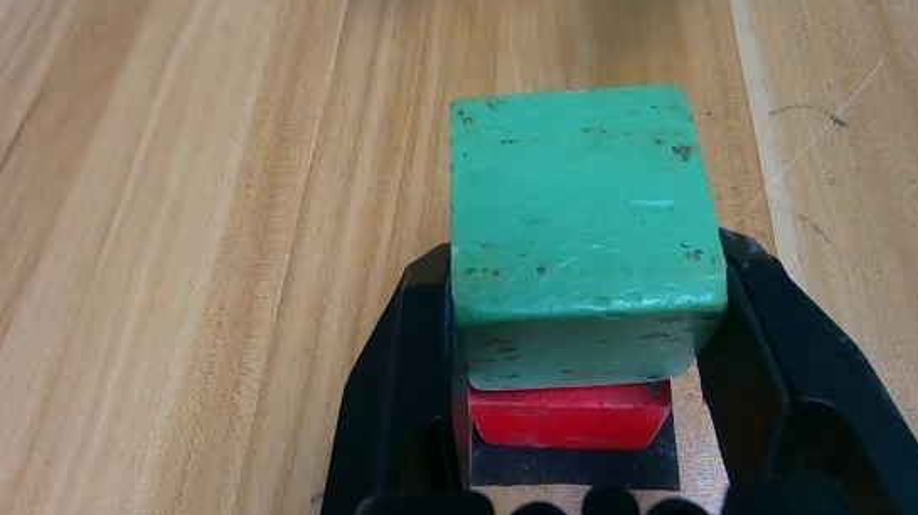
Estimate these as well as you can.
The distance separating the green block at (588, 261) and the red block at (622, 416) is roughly 5.1 centimetres.
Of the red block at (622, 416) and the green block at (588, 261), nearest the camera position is the green block.
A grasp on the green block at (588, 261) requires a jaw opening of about 3.8 centimetres.
